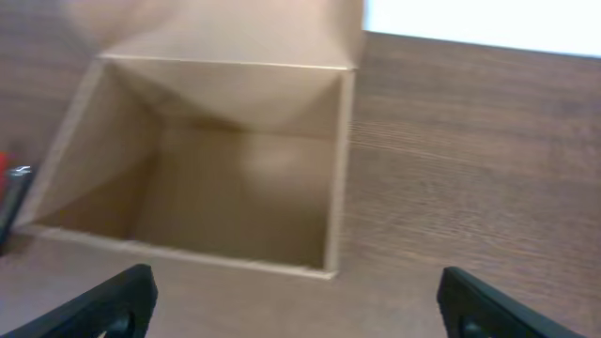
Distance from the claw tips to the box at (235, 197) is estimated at 20 cm.
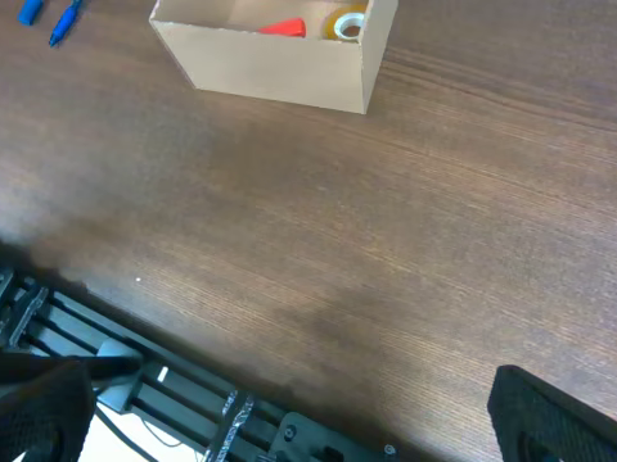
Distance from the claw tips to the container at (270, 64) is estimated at 33 cm.
